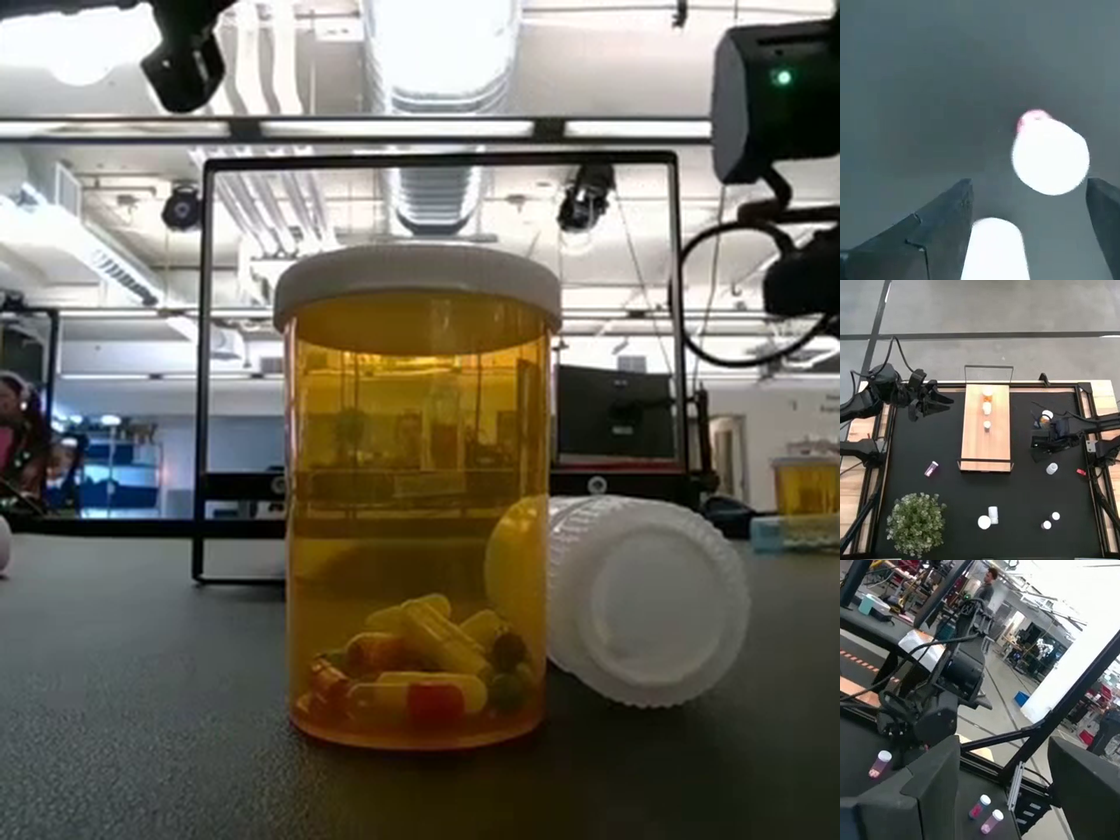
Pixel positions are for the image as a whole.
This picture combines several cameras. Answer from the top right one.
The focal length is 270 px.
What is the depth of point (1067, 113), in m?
0.158
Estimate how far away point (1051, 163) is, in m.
0.084
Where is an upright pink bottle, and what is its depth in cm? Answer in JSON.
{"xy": [1050, 157], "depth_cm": 8.4}
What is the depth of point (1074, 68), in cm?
15.0
